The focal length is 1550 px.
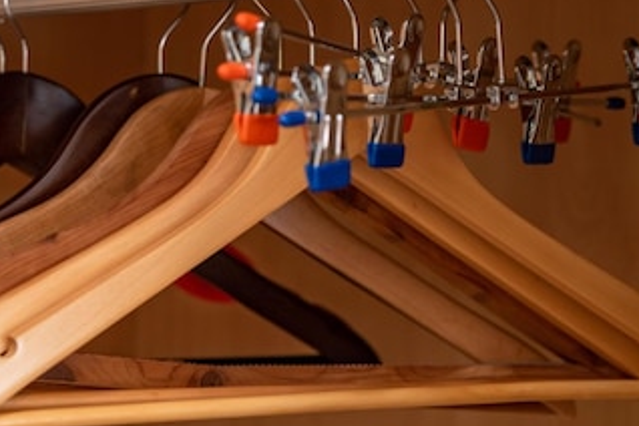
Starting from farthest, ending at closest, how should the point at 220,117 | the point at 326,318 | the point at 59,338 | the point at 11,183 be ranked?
the point at 11,183, the point at 326,318, the point at 220,117, the point at 59,338

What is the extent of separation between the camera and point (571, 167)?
1.50 meters

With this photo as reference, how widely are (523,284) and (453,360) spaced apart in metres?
0.49

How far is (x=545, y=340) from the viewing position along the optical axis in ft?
3.87

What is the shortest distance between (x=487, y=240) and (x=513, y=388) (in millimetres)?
112

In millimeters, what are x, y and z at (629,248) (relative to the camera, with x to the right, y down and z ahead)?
(291, 33, 1461)

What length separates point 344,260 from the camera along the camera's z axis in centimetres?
116

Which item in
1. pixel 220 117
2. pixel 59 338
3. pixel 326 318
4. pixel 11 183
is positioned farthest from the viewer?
pixel 11 183

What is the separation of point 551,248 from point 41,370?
405 millimetres

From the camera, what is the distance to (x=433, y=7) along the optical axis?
1.55 m

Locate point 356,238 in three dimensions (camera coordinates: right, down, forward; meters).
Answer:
(0.03, 0.02, 1.17)

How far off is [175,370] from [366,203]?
7.0 inches

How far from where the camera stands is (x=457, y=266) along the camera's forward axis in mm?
1117

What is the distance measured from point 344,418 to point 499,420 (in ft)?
0.57

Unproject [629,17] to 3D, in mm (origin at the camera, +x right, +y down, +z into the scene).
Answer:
(292, -184, 1461)

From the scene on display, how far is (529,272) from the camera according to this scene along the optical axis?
3.58 ft

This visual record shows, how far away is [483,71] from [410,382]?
0.22 meters

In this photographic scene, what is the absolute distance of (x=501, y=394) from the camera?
3.29 ft

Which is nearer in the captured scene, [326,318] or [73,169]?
[73,169]

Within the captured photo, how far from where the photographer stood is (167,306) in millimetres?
1740

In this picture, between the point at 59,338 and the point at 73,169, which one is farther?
the point at 73,169

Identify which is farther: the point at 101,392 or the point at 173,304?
the point at 173,304

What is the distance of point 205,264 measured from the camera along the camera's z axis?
1.21 m
